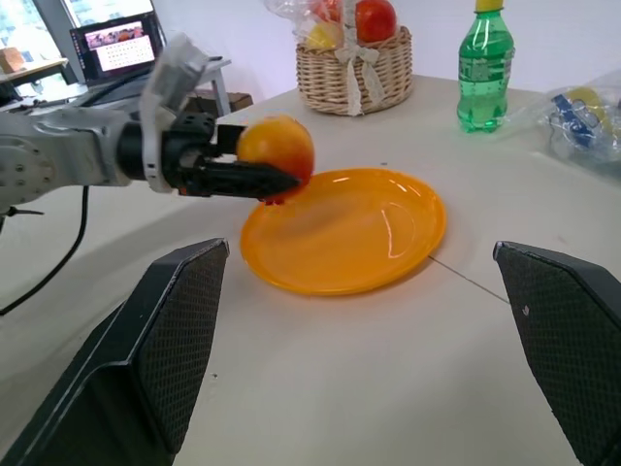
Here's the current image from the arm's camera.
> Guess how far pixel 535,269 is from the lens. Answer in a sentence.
I'd say 85 mm.
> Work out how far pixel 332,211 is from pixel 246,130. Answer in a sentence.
I'd say 136 mm.
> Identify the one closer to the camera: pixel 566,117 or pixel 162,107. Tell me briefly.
Pixel 162,107.
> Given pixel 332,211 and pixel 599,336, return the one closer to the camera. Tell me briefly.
Going with pixel 599,336.
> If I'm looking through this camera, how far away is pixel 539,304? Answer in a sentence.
It's about 83 mm away.
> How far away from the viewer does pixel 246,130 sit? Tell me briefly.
Roughly 334 mm.
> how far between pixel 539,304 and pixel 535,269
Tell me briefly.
Around 8 mm.
